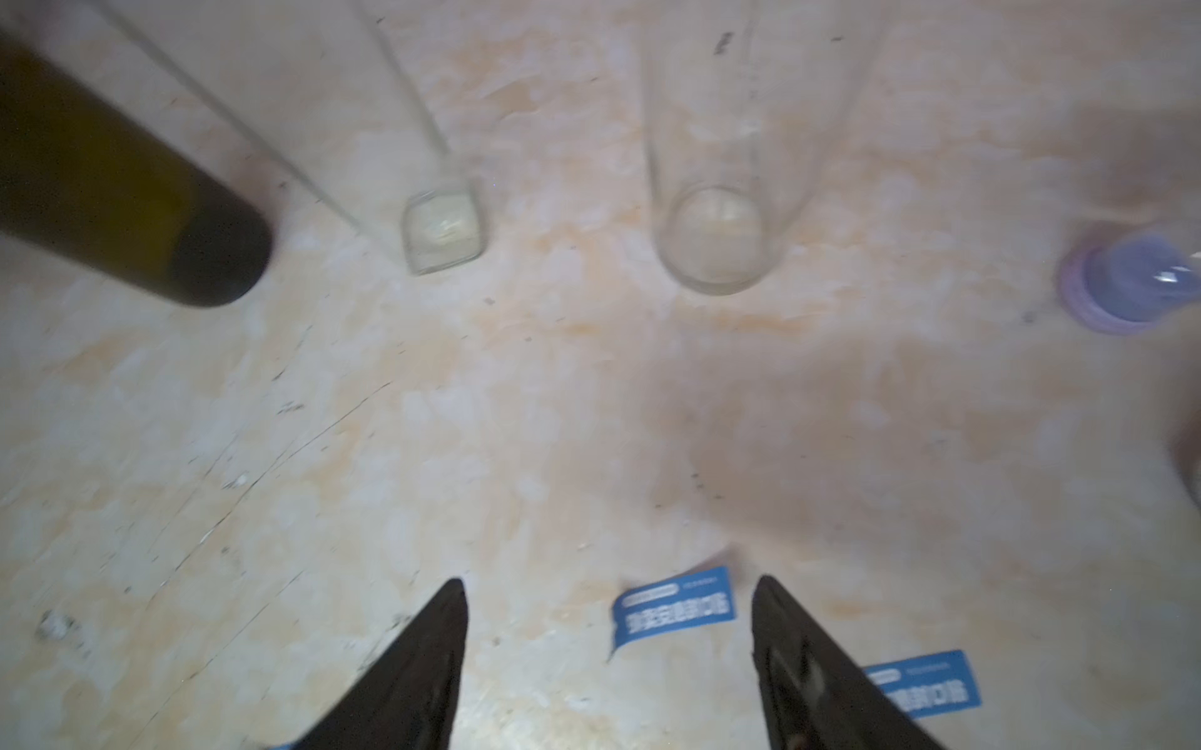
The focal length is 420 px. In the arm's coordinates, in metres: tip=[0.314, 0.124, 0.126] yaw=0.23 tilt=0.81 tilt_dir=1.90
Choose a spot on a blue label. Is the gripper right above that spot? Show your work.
Blue label: at (673, 607)
Going straight down, the gripper lands at: (631, 565)
Offset right in the picture ≈ 0.020 m
Offset up in the picture ≈ -0.017 m
Picture right, in the arm's axes = (cos(yaw), sin(yaw)) = (cos(0.23), sin(0.23)) = (0.974, 0.228)
Picture up, in the arm's axes = (-sin(yaw), cos(yaw)) = (-0.228, 0.974)
Move = offset right × picture right + offset up × picture up = 0.020 × (0.974, 0.228) + (-0.017) × (-0.228, 0.974) = (0.023, -0.012) m
Goal = tip + move = (0.314, 0.124) + (0.023, -0.012) = (0.337, 0.112) m
Length of the move = √(0.023² + (-0.012)²) = 0.026 m
Lined up (within 0.02 m)? 0.026 ≥ 0.02, so no
